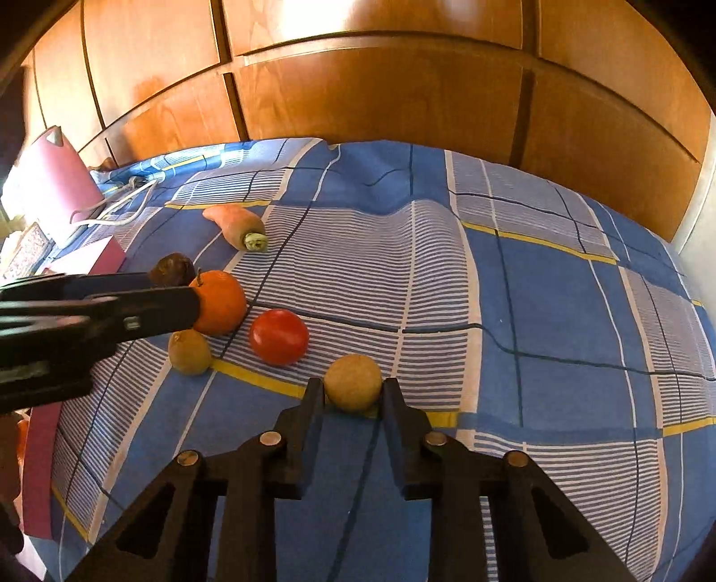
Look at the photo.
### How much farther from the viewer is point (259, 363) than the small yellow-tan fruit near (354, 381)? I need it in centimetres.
Approximately 3.0 cm

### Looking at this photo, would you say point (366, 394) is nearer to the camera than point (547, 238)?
Yep

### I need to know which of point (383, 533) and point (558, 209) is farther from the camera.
Point (558, 209)

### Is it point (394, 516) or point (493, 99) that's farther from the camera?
Point (493, 99)

